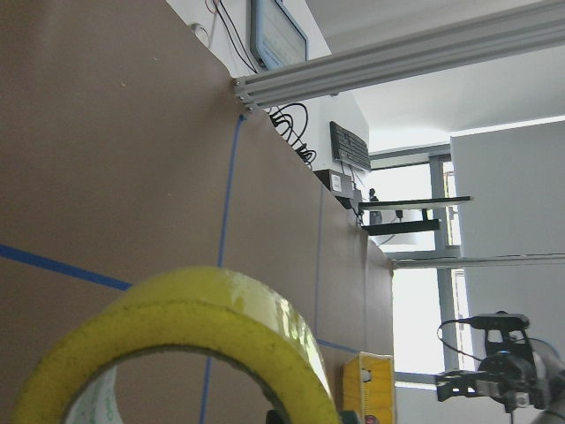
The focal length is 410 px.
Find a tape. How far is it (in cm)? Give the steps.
Position in the image: (216, 311)
Edge pixels: (56, 345), (316, 345)
Size in pixels = 316 − 56 = 260 px
True size ≈ 8.1 cm
Distance from the camera = focal length × true size / size in pixels = 410 × 8.1 / 260 = 12.8 cm
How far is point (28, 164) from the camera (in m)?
0.389
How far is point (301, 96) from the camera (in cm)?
71.3
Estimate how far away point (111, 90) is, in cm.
48.2
